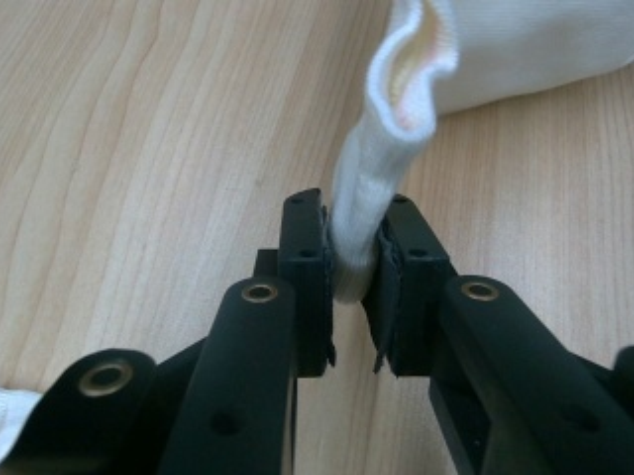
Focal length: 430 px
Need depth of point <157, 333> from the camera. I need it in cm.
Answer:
13.1
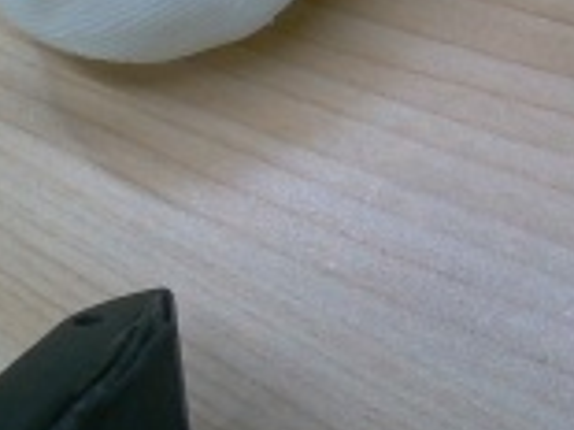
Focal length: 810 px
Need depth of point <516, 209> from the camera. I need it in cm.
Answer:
11.6
